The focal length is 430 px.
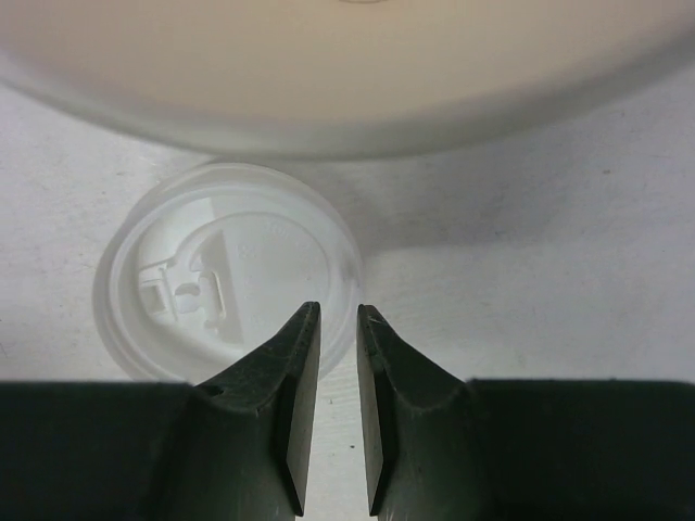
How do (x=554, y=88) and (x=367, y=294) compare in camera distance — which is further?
(x=367, y=294)

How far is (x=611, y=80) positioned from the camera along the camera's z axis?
13.7cm

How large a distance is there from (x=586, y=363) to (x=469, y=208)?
0.10 meters

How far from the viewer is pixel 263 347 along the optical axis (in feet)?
0.33

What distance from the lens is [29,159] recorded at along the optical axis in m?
0.16

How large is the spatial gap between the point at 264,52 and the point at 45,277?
142mm

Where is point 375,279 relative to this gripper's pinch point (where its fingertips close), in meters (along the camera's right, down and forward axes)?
(0.015, -0.010, 0.030)

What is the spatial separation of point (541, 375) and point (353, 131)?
0.466ft

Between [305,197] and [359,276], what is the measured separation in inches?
1.60

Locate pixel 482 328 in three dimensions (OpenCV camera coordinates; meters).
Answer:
(0.061, 0.031, 0.188)

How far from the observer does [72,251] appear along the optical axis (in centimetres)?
18.2

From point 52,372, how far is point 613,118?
0.902ft

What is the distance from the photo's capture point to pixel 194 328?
18.2 centimetres

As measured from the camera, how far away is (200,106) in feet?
0.48

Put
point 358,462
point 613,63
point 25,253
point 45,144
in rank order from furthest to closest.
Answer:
point 358,462 > point 25,253 > point 45,144 > point 613,63

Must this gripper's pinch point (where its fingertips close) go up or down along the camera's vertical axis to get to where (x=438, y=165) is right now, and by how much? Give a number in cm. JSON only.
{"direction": "up", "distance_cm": 5.3}

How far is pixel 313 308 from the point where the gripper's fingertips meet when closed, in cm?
1.5

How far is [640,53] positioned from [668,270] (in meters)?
0.09

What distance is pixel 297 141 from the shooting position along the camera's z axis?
0.15 meters

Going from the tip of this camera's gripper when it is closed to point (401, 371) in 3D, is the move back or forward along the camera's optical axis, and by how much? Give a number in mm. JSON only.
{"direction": "back", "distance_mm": 64}

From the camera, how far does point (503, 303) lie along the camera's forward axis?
181 mm

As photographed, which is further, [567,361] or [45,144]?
[567,361]

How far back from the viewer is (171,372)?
0.19 m

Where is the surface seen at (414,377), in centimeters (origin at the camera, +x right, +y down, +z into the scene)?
(1.3, 2.3, 8.3)

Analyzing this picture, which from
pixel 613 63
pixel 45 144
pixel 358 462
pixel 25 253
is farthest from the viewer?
pixel 358 462

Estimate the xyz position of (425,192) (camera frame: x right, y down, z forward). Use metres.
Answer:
(0.030, -0.025, 0.160)

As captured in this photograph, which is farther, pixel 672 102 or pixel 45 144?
pixel 45 144
